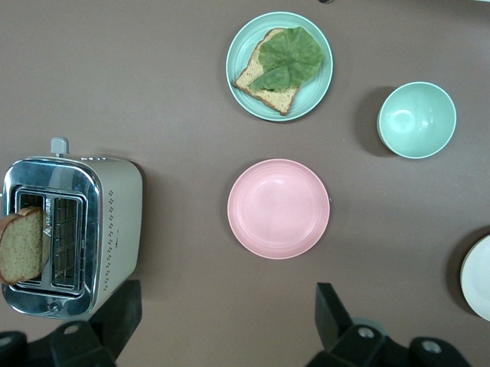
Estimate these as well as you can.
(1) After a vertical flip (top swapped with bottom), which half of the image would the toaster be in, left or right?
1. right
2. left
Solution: 2.
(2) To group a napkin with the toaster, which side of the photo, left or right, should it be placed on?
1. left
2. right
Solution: 1.
